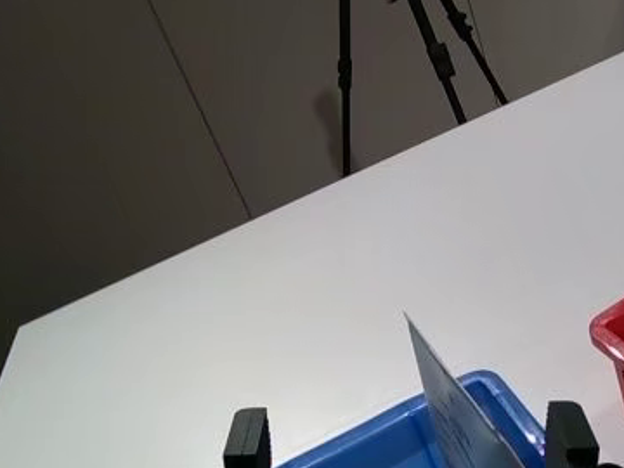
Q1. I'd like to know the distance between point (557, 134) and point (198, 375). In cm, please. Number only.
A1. 44.7

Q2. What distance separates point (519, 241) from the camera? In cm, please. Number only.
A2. 57.8

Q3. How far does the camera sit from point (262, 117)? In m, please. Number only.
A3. 1.605

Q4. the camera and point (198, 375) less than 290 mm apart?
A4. Nope

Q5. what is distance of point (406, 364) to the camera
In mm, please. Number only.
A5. 502

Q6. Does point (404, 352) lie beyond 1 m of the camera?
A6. Nope

